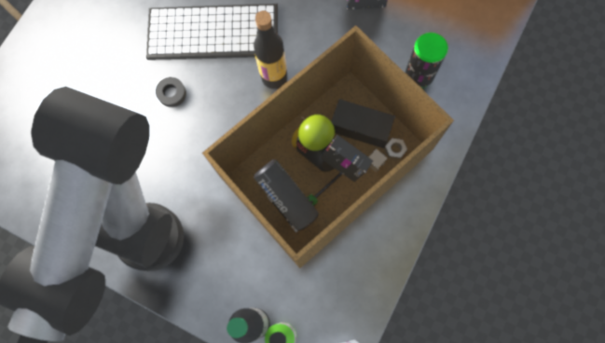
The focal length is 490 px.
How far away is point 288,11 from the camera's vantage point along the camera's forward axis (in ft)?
3.808

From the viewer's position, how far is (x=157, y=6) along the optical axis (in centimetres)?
117.6

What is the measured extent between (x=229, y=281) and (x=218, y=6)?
630mm

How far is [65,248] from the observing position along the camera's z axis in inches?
27.85

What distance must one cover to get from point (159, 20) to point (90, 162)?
1.987 ft

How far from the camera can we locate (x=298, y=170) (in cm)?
105.3

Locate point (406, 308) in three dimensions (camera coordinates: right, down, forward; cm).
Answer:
(38.2, 50.1, 178.9)

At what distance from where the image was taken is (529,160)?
6.314 feet

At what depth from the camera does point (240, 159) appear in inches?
41.11

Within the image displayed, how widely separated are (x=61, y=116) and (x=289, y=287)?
54.4cm

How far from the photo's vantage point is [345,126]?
102.4cm

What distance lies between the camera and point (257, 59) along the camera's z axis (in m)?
1.001

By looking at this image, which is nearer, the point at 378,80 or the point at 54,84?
the point at 378,80

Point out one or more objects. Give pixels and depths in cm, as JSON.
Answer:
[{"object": "bottle", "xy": [248, 325], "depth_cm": 77.8}, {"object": "nut", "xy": [391, 153], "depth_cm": 103.5}, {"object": "keyboard", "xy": [204, 31], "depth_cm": 113.5}]

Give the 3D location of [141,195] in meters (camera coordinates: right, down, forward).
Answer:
(-0.268, 0.040, 0.817)

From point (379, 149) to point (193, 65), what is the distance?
0.463 m
